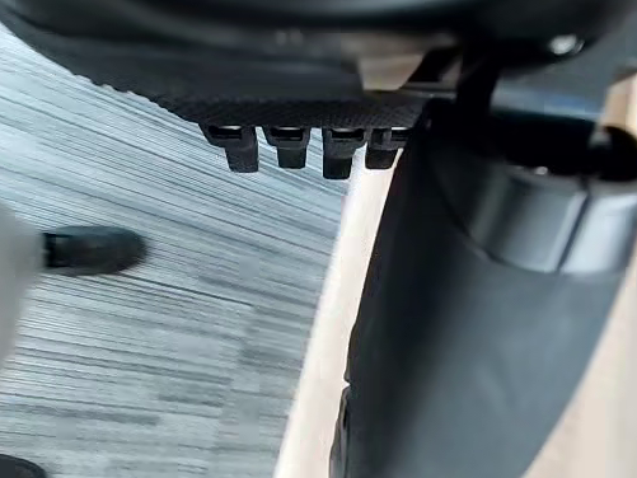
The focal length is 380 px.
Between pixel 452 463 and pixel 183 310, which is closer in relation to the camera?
pixel 452 463

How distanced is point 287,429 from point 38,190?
526 millimetres

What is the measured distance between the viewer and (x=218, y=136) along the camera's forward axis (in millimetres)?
119

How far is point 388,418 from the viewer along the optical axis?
0.188 feet

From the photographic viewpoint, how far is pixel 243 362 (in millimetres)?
622

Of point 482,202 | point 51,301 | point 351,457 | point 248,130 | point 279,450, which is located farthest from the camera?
point 279,450

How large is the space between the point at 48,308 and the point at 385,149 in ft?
1.804

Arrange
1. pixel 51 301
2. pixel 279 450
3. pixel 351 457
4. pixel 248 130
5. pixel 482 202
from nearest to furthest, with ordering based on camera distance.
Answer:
pixel 482 202
pixel 351 457
pixel 248 130
pixel 51 301
pixel 279 450

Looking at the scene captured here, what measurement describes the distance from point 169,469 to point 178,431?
0.055 metres

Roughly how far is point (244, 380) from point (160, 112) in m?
0.443

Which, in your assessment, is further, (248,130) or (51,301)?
(51,301)

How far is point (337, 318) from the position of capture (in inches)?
25.63

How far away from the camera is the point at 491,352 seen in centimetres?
4.8

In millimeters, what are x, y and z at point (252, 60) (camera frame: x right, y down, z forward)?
(-9, -23, 49)

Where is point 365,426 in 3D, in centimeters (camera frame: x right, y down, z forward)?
(0.8, 3.0, 6.2)

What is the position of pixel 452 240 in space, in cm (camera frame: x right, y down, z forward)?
(1.6, 0.0, 4.6)

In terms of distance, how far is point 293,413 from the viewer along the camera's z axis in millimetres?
653

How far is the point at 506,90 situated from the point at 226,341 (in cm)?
61.7

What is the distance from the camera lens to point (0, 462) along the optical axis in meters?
0.469

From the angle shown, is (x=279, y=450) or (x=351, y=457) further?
(x=279, y=450)

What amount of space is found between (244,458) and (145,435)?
164 mm

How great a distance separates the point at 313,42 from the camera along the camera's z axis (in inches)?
1.80

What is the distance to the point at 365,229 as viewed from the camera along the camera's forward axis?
672 millimetres
